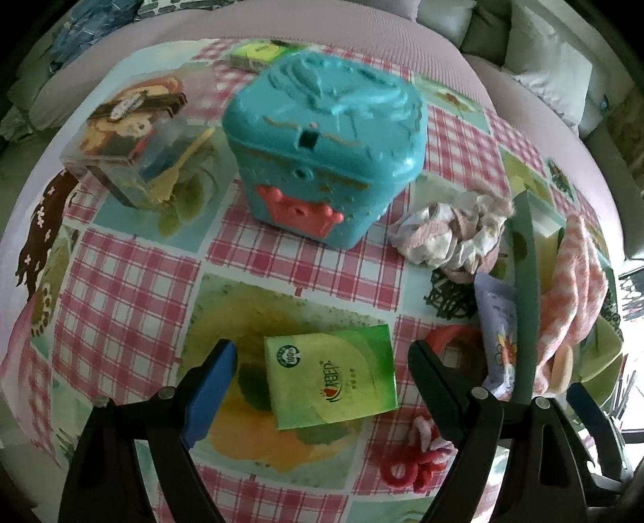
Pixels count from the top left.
**Need depth of the spot at pixel <318, 128> from the camera.**
71 mm.

**what depth is the spot at pixel <255, 157> at**
83 mm.

**The spot at pixel <246, 121> closer than the spot at pixel <385, 369>? (yes/no)**
Yes.

**what depth is the spot at pixel <416, 98> at**
86 mm.

**What's the distance to the spot at pixel <262, 322> from the camera position?**
136 mm.

**Could you estimate how far the spot at pixel <172, 283> is from the camera?**
134 mm.

